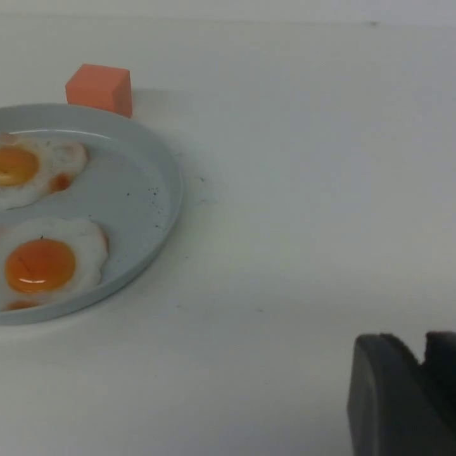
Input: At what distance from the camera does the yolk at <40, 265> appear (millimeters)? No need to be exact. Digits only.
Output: 301
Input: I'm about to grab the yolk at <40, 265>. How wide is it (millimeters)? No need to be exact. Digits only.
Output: 36
